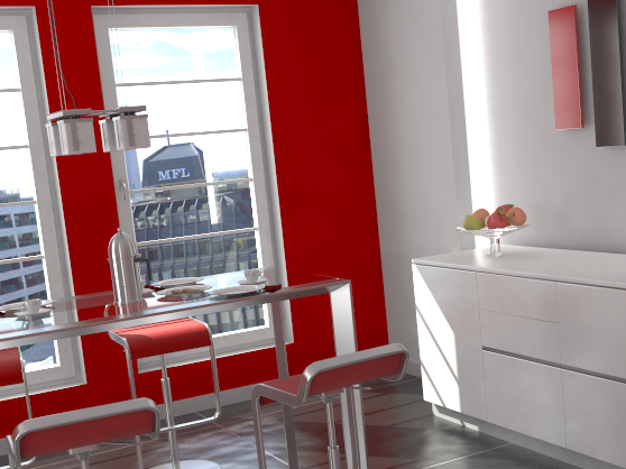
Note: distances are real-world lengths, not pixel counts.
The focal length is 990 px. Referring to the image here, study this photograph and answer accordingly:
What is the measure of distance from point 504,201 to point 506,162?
0.23 m

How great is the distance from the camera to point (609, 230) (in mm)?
4881

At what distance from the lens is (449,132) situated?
570 centimetres

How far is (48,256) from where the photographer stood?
580 centimetres

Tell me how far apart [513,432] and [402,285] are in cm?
181

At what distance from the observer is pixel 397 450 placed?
16.0 ft

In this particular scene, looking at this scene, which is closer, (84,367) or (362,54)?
(84,367)

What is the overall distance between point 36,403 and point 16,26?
208 centimetres

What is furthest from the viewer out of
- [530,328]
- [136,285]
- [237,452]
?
[237,452]

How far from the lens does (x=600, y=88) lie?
15.5 feet

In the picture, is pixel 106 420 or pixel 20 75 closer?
pixel 106 420

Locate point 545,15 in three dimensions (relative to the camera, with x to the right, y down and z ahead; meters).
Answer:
(1.21, -1.14, 5.13)

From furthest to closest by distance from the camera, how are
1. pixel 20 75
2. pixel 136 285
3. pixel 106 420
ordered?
1. pixel 20 75
2. pixel 136 285
3. pixel 106 420

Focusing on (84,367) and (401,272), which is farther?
(401,272)

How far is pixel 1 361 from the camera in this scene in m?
4.36

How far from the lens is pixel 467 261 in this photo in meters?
4.99

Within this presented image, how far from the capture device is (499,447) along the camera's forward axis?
4745 mm

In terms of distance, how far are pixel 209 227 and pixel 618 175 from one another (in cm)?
258

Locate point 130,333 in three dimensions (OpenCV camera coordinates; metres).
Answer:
(-0.84, 0.46, 4.72)

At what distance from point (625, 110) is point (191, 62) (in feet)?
8.86

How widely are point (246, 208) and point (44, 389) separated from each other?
1.61m

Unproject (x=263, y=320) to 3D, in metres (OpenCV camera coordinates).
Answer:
(-0.32, 0.55, 6.39)

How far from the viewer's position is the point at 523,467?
14.5ft
